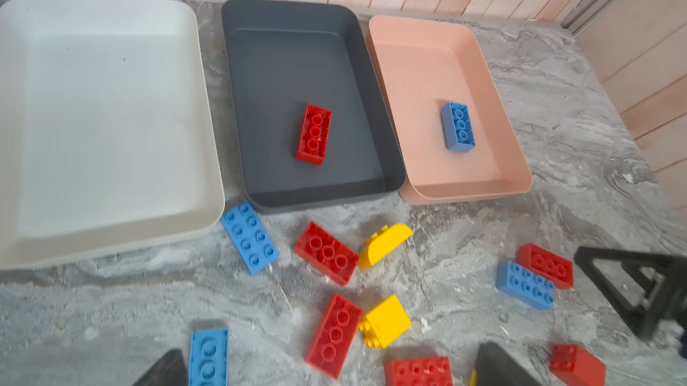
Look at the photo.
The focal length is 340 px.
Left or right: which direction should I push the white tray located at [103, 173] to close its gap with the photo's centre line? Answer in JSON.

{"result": "right"}

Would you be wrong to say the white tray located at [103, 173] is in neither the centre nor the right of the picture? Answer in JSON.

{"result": "no"}

